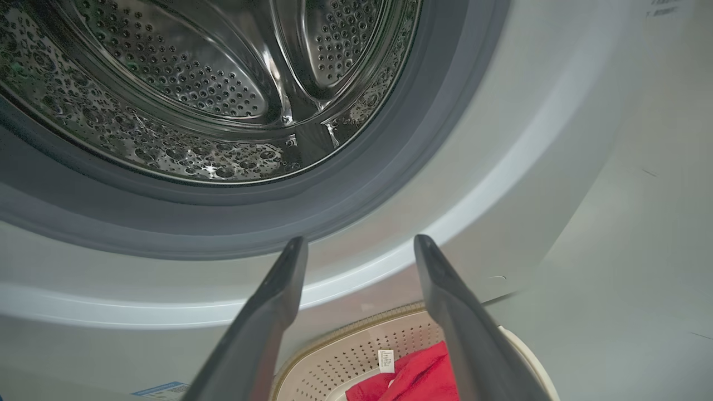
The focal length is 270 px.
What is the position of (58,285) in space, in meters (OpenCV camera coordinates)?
(-0.235, 0.055, 0.203)

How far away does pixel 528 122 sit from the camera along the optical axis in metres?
0.194

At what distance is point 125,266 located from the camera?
213mm

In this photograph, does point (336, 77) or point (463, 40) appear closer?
point (463, 40)

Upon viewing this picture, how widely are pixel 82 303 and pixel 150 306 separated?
0.049 metres

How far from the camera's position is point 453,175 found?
0.223m

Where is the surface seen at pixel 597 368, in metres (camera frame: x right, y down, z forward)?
(0.412, 0.264, 0.451)

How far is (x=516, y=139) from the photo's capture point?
0.671 ft

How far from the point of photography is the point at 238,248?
0.238m

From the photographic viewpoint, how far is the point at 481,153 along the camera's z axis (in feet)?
0.690

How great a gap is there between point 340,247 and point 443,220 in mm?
98

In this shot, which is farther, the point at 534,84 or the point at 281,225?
the point at 281,225

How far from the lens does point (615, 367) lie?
45.3 centimetres

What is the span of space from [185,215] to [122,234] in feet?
0.146

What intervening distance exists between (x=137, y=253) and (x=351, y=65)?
43.6 cm

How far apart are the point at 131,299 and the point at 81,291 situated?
36 mm

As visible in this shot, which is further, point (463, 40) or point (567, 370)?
point (567, 370)

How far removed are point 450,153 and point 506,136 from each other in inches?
1.63

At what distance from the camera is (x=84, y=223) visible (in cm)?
18.0

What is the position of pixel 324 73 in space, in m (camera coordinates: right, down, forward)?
(-0.059, -0.250, 0.481)

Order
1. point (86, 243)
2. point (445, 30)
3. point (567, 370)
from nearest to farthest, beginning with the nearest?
1. point (445, 30)
2. point (86, 243)
3. point (567, 370)

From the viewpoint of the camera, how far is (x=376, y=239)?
0.260 meters

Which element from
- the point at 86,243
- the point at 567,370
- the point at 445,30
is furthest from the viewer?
the point at 567,370
